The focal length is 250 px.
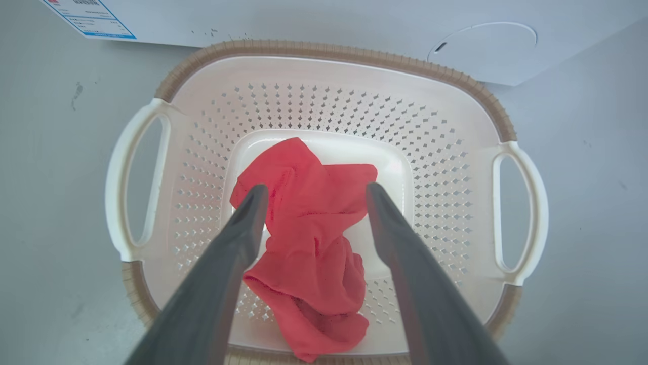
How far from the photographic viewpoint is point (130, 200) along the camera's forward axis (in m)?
0.32

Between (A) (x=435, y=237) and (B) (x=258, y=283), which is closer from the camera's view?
(B) (x=258, y=283)

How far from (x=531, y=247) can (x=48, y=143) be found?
558 millimetres

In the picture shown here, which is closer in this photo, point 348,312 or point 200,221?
point 348,312

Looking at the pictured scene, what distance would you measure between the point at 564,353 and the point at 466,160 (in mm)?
363

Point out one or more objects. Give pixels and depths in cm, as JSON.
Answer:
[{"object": "basket", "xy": [329, 49], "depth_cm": 20.7}]

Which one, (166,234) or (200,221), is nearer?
(166,234)

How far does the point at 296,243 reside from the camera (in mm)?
208

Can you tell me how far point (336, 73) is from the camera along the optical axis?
0.738 feet

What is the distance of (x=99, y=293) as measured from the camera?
308 millimetres

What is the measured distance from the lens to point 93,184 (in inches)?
12.63

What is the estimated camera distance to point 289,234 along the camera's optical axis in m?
0.22

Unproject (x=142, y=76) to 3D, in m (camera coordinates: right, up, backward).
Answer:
(-0.254, 0.140, -0.342)

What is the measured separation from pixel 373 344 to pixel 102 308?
345 mm

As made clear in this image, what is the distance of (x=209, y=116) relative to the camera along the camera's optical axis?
0.25m

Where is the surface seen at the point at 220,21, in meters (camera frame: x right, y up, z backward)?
(-0.113, 0.172, -0.273)

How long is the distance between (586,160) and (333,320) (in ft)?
1.62

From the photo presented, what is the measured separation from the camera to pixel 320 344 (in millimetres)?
170
